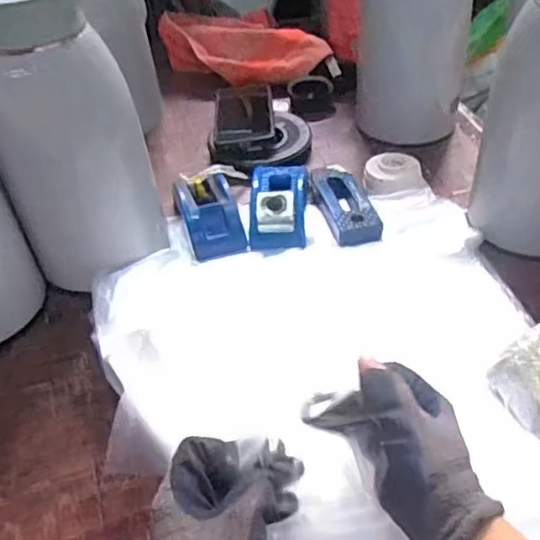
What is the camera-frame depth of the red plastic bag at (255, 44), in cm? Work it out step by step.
Opposite edges: (164, 48), (333, 52)
Real size parallel to the image plane: about 25.4 cm
Apparent size = sqrt((333 - 164)^2 + (52 - 48)^2) = 169 px
Focal length: about 630 px
Distance = focal length * real size / apparent size = 630 * 25.4 / 169 = 94.7 cm
